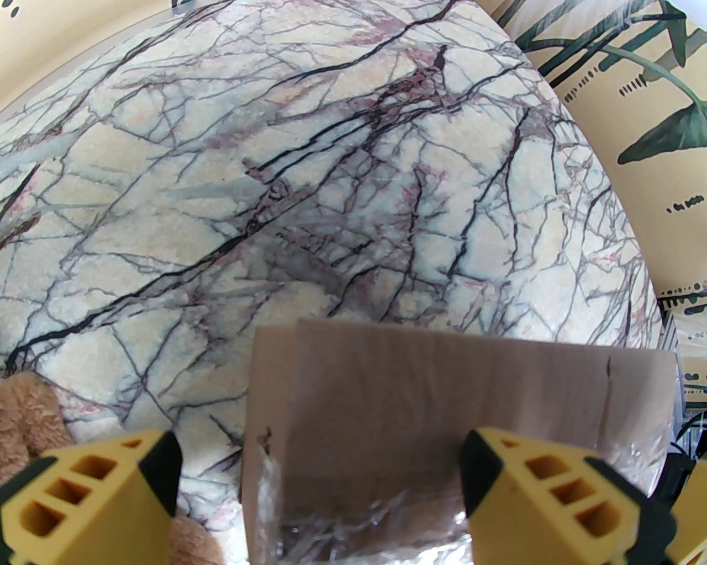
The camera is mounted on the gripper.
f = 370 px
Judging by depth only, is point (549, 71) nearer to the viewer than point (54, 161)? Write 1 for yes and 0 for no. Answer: 0
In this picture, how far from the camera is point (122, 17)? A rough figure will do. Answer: 10in.
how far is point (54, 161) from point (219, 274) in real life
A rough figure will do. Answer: 7in.
